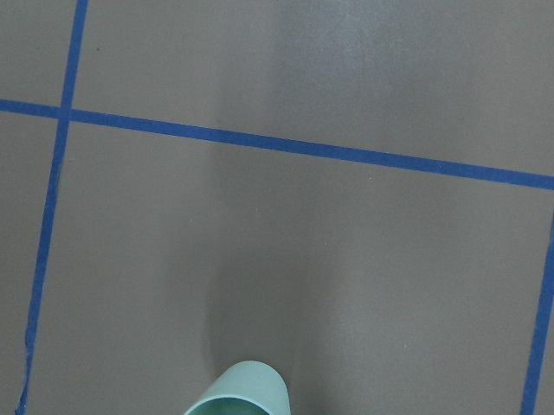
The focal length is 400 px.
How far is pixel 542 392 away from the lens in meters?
0.30

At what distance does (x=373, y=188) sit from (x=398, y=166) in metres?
0.03

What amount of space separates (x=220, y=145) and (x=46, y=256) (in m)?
0.18

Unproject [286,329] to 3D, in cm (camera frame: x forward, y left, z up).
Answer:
(32.0, -0.8, -9.9)

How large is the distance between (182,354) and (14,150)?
22.6 cm

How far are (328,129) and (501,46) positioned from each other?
14.5cm

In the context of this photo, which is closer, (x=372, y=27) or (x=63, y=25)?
(x=372, y=27)

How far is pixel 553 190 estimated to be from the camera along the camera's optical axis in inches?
11.85

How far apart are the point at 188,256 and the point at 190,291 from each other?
2.9 centimetres

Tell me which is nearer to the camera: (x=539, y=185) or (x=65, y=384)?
(x=539, y=185)

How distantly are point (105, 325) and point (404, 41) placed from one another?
335 mm

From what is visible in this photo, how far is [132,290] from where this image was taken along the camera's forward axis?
332 millimetres

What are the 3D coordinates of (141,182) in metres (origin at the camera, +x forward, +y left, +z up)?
(0.331, 0.112, 0.019)

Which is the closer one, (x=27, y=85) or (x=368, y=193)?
(x=368, y=193)

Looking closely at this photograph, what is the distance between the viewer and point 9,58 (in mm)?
341

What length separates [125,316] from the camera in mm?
333

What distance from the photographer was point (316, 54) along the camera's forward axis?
1.040 ft

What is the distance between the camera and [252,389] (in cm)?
25.4

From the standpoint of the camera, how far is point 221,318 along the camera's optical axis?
325 mm

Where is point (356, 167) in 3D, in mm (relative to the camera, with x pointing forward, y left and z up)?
(315, -62, 31)

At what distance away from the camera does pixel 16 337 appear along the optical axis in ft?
1.12
